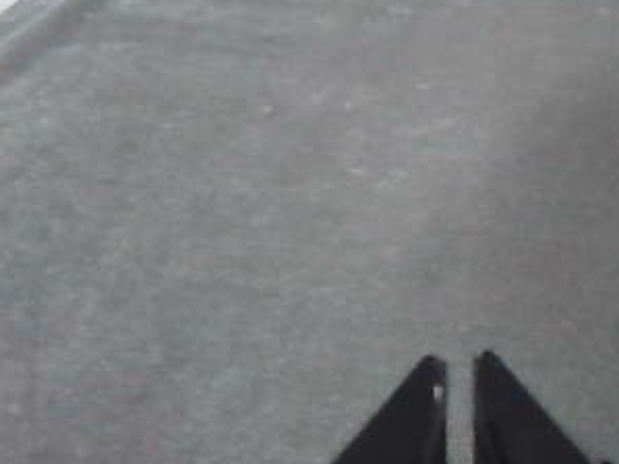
What is the depth value of point column 361, row 440? Use mm. Roughly is fine. Answer in a sentence.
From the lens, point column 361, row 440 is about 104 millimeters away.
If you measured from the camera, would point column 54, row 340 or point column 373, row 119 be closer? Answer in a sentence.
Of point column 54, row 340 and point column 373, row 119, nearest the camera position is point column 54, row 340.
Say the depth of point column 363, row 19. Use mm. Roughly is fine. Answer in a sentence.
In camera coordinates, point column 363, row 19 has a depth of 507 millimeters.
Tell me the distance from the viewpoint to point column 433, row 67. Use mm. Roughly is fine. Answer in a sentence.
Along the camera's viewing axis, point column 433, row 67 is 457 millimeters out.
